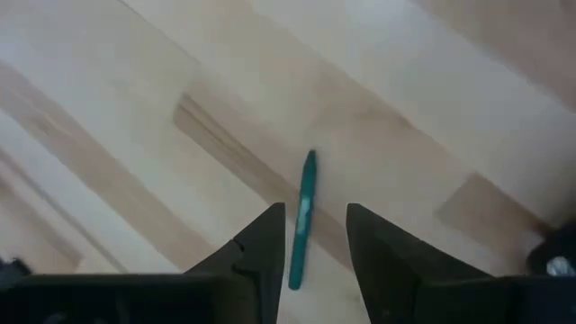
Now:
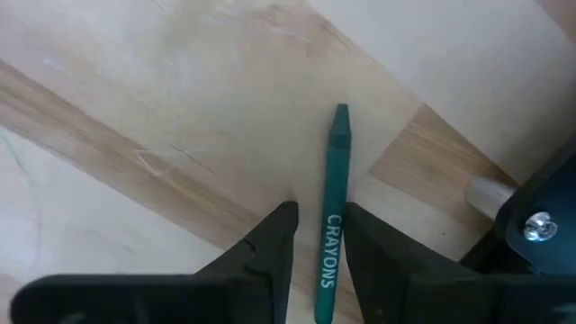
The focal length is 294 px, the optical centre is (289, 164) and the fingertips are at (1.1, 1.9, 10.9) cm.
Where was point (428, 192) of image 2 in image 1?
[481, 234]
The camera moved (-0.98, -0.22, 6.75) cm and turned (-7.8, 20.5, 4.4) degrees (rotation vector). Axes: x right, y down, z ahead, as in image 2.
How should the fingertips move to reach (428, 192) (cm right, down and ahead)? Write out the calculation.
In image 1: (481, 234)
Lens distortion: small
Corrected for the turn = (481, 234) rotated by (7.8, -20.5, -4.4) degrees = (355, 177)
Disparity in x = 355 - 428 = -73 px
Pixels from centre = 355 - 289 = 66 px
Depth = (focal length × move right - pixels from centre × move ahead) / disparity = (294 × (-0.98) - 66 × 6.75) / (-73) = (-288.12 - 445.5) / (-73) = -733.62 / (-73) = 10.0 cm
Right of the camera = (x - centre x) × depth / focal length = (428 - 289) × 10.0 / 294 = 4.7 cm
Down from the camera = (y - centre y) × depth / focal length = (192 - 164) × 10.0 / 294 = 1.0 cm
From the fingertips = (right, down, depth) - fingertips = (4.7, 1.0, 10.0) - (1.1, 1.9, 10.9) = (3.6, -0.9, -0.9) cm
Between the fingers? maybe
